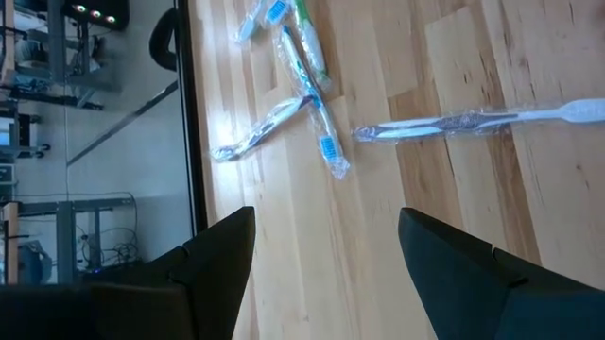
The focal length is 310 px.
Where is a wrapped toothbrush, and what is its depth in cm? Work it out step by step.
Location: (473, 120)
Edge pixels: (478, 110), (480, 135)
Size in the image = √((480 - 478)² + (135 - 110)²) = 25 px
Physical size ≈ 1.9 cm
Distance = focal length × physical size / size in the image = 310 × 1.9 / 25 = 23.6 cm
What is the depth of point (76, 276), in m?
2.40
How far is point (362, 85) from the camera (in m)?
0.30
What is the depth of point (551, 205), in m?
0.20
